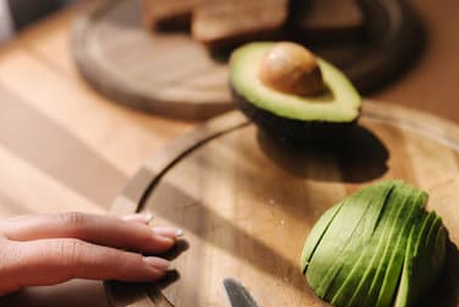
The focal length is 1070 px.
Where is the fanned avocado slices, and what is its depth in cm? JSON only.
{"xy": [377, 252], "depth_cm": 57.4}
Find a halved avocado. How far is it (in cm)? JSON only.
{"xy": [292, 105], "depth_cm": 65.9}
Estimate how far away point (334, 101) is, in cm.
67.1
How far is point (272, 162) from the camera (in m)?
0.694
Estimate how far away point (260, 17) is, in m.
0.787
